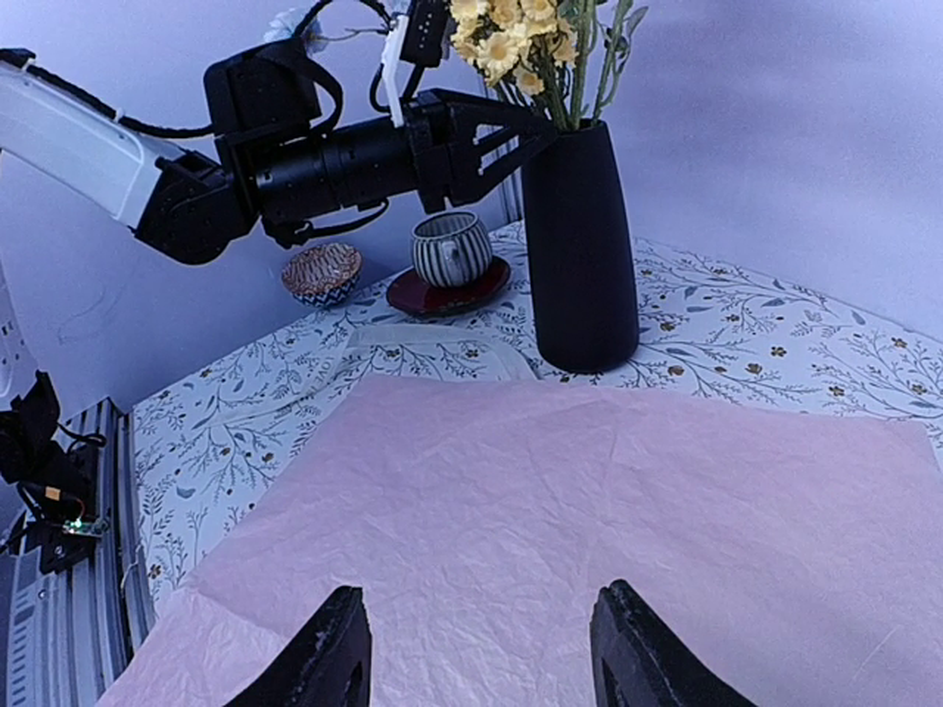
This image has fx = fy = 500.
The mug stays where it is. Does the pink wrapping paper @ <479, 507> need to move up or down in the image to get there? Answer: Up.
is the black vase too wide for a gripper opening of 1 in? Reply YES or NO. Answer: YES.
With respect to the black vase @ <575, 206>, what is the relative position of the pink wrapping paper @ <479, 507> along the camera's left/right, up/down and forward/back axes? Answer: 2.9 in to the left, 8.6 in down, 0.9 in back.
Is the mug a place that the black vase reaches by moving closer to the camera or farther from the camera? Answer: Farther.
